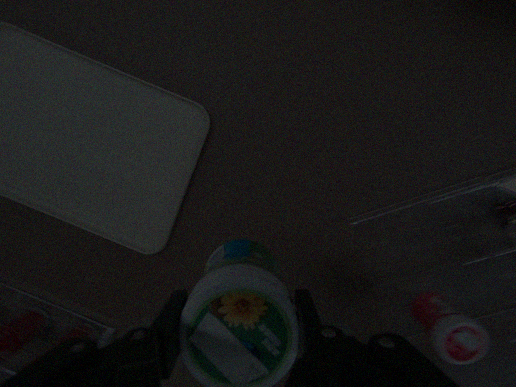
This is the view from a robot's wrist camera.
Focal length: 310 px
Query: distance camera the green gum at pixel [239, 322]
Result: 13.6 cm
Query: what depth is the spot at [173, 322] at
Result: 12.3 cm
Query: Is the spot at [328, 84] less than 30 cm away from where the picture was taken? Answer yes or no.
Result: No
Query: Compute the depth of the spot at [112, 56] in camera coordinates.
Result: 49.6 cm
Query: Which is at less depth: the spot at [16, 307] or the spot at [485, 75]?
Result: The spot at [485, 75]
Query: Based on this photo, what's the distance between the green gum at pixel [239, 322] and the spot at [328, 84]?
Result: 43.5 cm
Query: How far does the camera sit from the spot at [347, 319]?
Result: 53.7 cm
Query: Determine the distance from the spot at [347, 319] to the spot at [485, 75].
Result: 45.1 cm
